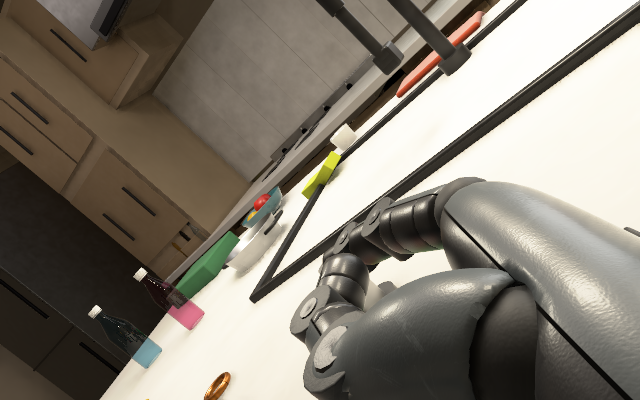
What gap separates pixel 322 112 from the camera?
3.54 metres

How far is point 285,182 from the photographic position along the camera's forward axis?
3214 millimetres

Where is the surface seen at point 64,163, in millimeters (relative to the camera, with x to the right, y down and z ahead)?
(-1850, -264, 3609)

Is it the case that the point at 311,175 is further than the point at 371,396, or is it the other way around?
the point at 311,175

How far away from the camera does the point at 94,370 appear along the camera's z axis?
12.124 feet

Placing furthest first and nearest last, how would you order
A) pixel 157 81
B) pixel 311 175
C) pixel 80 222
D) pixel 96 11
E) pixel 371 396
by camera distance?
1. pixel 157 81
2. pixel 80 222
3. pixel 96 11
4. pixel 311 175
5. pixel 371 396

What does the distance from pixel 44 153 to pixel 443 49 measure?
3418 millimetres

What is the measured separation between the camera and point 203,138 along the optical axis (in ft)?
13.17

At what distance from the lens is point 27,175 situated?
12.504 ft

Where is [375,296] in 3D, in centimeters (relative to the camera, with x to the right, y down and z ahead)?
(5.5, 9.6, 49.5)

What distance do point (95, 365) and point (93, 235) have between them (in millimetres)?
974

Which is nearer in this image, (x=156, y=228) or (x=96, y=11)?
(x=96, y=11)

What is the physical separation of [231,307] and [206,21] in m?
2.86

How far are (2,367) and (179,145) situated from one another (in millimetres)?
2576

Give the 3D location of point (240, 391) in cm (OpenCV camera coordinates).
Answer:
(-10.4, 25.0, 65.2)

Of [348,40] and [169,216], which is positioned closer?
[348,40]

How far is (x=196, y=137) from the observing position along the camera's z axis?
4000 mm

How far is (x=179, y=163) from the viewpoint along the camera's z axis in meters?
3.73

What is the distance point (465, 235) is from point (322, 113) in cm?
349.2

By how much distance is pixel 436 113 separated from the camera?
91.9cm

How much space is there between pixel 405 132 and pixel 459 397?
94.9 cm

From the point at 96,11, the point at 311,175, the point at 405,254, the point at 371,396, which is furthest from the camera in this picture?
the point at 96,11

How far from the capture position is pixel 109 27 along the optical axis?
9.914ft
